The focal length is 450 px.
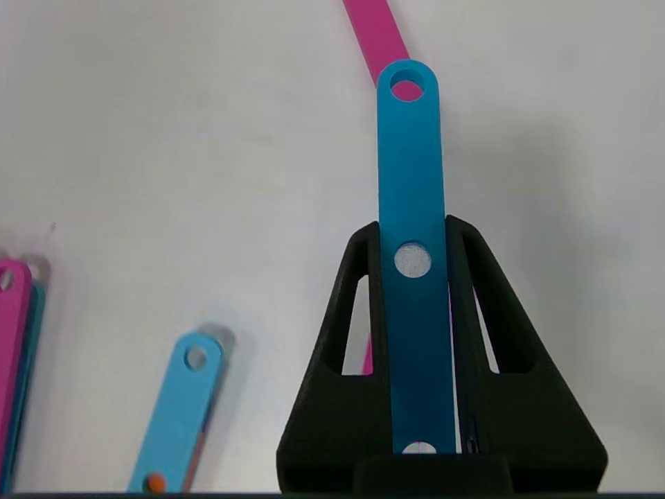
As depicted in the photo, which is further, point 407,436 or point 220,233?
point 220,233

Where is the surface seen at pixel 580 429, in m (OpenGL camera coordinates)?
(0.041, -0.030, -0.070)

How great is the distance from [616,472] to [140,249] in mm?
215

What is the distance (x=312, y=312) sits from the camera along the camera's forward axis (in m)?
0.190

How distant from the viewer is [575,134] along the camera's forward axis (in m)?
0.185

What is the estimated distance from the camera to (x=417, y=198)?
12.4 centimetres

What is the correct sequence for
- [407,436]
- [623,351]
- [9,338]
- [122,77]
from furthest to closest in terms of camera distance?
[122,77] > [9,338] > [623,351] > [407,436]

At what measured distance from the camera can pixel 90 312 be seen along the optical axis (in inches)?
8.10

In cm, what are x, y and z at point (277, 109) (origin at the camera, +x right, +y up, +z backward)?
(-2.4, 6.4, -21.0)

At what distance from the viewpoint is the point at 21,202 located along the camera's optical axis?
0.726ft

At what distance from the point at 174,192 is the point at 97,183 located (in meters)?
0.037

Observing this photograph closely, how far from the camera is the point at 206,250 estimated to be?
20.3 cm

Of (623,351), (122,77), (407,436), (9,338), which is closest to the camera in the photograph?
(407,436)

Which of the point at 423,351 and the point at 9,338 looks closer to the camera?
the point at 423,351

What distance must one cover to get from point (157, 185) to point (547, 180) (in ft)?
0.564

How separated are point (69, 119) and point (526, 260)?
0.218 meters

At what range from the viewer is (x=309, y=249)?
0.640 feet

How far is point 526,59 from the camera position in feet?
0.640

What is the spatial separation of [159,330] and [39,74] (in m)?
0.141

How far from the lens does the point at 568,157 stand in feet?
0.604

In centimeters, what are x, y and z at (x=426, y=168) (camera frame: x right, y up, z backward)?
(2.7, 2.3, -12.5)

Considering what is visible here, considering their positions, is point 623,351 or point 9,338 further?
point 9,338
